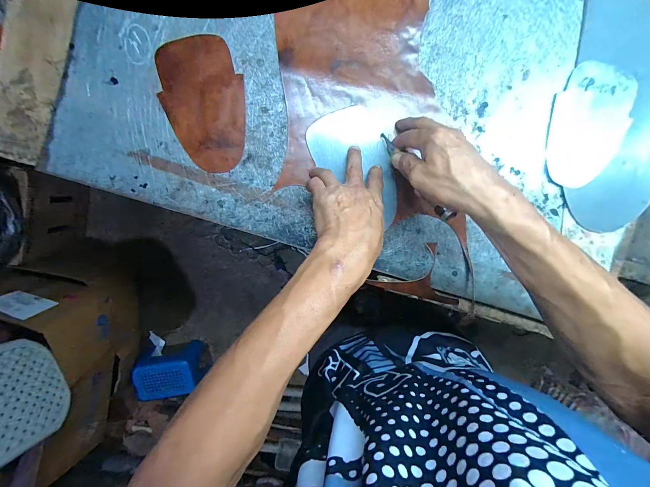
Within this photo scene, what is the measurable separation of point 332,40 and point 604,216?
0.429 meters

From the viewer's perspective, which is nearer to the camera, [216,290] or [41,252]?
[41,252]

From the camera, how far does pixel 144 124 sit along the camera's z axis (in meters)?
0.376

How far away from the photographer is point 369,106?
380 millimetres

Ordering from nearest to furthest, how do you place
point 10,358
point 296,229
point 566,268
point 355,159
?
point 566,268 → point 355,159 → point 296,229 → point 10,358

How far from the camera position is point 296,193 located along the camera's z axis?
1.284ft

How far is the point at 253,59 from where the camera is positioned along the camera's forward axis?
370 millimetres

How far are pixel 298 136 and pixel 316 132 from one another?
24 millimetres

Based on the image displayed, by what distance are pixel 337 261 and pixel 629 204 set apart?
1.418 ft

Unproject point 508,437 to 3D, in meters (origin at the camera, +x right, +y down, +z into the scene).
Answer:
(0.133, 0.141, 0.211)

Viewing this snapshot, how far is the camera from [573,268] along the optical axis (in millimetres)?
252

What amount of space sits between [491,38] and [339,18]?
19.7cm

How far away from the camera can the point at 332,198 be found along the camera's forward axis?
303 mm

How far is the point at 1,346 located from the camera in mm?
734

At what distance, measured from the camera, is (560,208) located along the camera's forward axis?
0.397 m

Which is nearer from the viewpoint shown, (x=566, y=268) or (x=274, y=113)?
(x=566, y=268)

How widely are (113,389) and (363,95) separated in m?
1.426

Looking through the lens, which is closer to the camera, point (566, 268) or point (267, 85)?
point (566, 268)

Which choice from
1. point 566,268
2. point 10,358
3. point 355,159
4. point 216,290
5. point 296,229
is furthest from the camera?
point 216,290

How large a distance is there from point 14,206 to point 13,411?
68.3 cm

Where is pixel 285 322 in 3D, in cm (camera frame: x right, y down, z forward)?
(-3.2, 6.5, 23.7)

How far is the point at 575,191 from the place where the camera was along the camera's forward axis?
39.0 cm

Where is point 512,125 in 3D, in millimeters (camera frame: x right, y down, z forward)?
(247, -156, 385)
